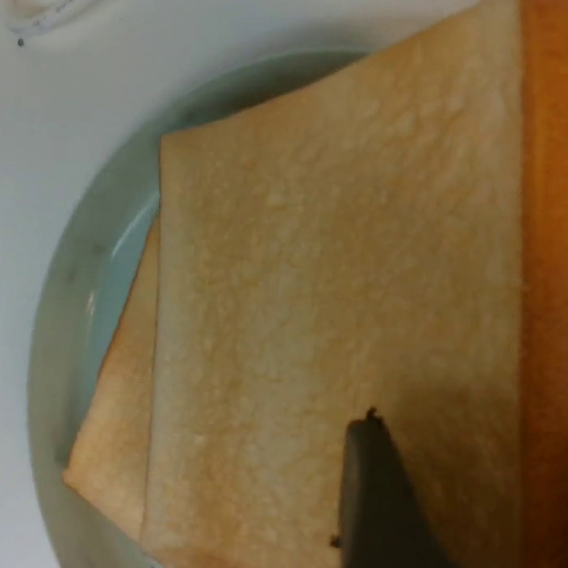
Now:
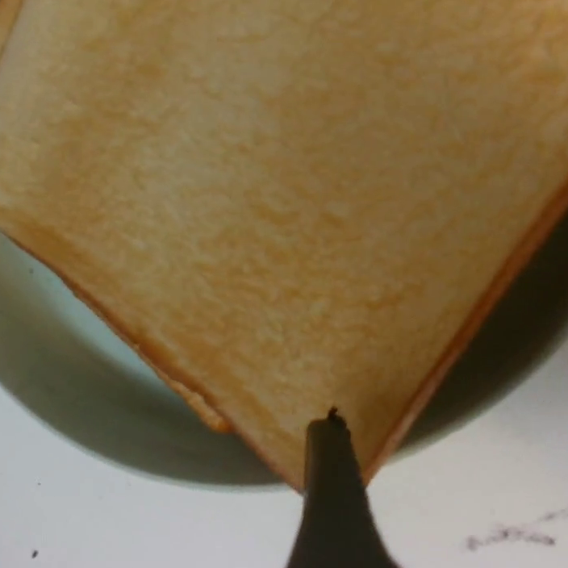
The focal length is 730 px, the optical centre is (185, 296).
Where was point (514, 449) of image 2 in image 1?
out of view
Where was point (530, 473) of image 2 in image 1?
out of view
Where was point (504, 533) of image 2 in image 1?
out of view
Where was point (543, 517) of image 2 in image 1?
out of view
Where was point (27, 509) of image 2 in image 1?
out of view
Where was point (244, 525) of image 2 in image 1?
out of view
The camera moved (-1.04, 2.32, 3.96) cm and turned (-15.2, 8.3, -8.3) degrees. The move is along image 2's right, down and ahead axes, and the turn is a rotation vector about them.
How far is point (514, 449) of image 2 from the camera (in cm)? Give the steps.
In image 1: out of view, so can't triangulate
Depth by eye ~ 14.5 cm
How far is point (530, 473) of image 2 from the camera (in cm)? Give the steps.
In image 1: out of view, so can't triangulate
Depth by eye ~ 14.4 cm
